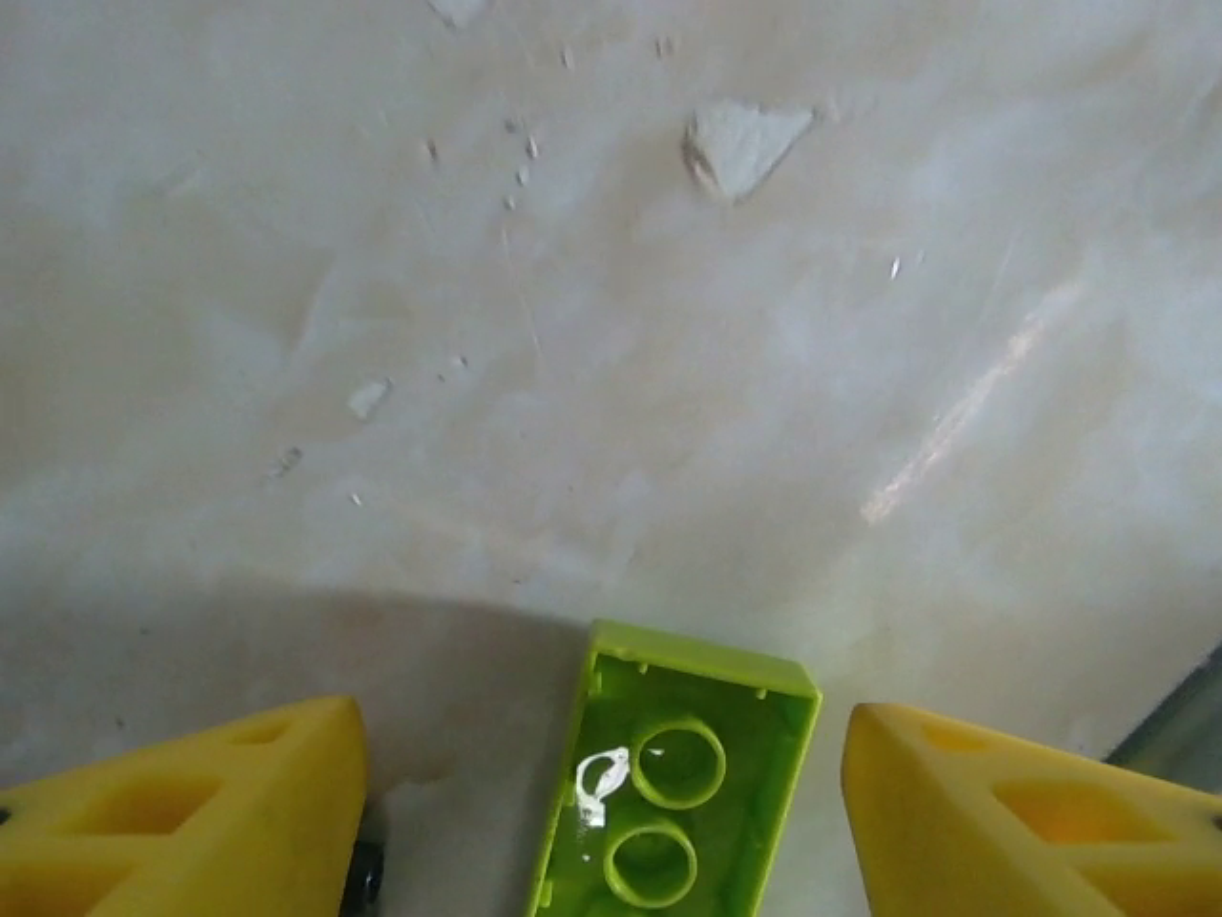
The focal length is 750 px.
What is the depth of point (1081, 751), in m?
0.11
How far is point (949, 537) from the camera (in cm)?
10.8
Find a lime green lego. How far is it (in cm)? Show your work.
Position in the image: (690, 736)
Opposite edges: (564, 766), (783, 818)
Apparent span = √((783 - 564)² + (818 - 766)²) = 225 px
True span ≈ 3.1 cm
Distance = focal length · true span / apparent span = 750 · 3.1 / 225 = 10.3 cm
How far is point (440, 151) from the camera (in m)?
0.10
